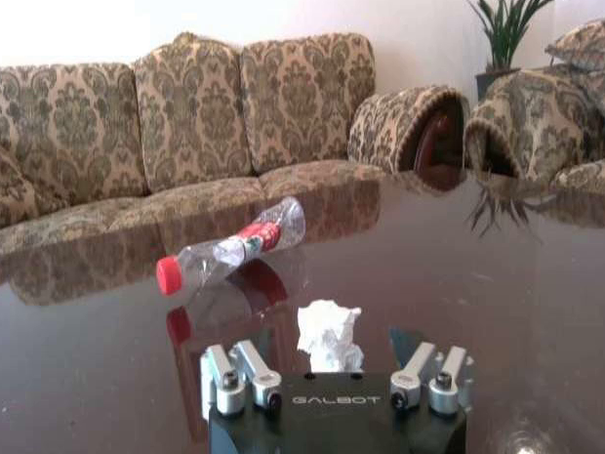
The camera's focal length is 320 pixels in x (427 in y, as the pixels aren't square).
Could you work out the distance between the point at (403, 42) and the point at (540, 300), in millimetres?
2123 mm
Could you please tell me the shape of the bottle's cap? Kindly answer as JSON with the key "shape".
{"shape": "cylindrical"}
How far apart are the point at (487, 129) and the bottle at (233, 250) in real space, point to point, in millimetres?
1035 mm
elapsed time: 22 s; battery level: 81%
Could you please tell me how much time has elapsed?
The elapsed time is 22 seconds.
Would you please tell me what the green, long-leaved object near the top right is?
It is a potted plant.
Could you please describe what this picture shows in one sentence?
A robot gripper is over a shiny dark table holding a clear plastic bottle lying on its side and a crumpled white piece of what looks like paper, with patterned sofas and a potted plant in the background.
